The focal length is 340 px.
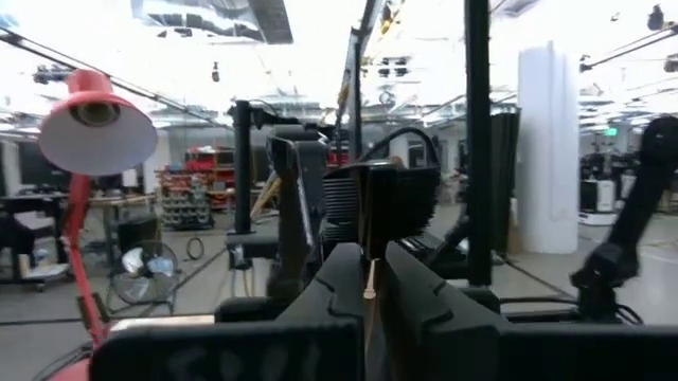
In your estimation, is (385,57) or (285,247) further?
(385,57)

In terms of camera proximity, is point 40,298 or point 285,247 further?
point 40,298

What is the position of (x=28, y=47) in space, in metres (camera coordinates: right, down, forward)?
(-3.428, -1.602, 3.715)

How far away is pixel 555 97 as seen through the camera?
351.1 centimetres

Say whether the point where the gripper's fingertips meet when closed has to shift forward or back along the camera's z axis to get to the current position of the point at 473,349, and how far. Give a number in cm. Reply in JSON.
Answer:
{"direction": "back", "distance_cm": 6.5}

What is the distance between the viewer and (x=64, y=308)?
2876mm

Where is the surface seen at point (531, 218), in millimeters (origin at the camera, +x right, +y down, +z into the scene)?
(2109, 278, 3800)

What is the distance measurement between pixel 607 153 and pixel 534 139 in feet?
6.13

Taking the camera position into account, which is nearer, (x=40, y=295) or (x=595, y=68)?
(x=40, y=295)

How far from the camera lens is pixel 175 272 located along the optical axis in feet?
10.04

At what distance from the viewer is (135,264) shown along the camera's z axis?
118.52 inches

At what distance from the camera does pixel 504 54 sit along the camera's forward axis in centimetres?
426.7

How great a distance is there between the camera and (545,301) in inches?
29.68

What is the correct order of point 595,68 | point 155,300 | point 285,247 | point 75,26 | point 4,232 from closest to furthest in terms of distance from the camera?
point 285,247
point 155,300
point 4,232
point 75,26
point 595,68

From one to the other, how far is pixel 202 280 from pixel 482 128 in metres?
3.37

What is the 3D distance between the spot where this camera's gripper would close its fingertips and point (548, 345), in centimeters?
7.4

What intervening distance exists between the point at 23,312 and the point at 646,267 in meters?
5.75

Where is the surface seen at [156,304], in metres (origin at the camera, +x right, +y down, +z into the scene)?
(-1.584, 0.945, 2.903)

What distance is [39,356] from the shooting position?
219.2 cm

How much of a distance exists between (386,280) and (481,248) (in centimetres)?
59.9

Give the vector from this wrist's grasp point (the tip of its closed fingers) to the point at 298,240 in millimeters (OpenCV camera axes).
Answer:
(-81, 58, 451)

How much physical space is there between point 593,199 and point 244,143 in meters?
5.40

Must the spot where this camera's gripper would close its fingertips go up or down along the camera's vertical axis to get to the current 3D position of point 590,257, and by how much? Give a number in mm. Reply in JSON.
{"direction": "down", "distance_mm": 106}

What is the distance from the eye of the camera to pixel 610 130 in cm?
466.6

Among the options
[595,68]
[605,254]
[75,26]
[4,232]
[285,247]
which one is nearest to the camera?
[285,247]

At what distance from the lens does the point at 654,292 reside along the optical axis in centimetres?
283.7

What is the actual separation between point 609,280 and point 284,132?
0.66 meters
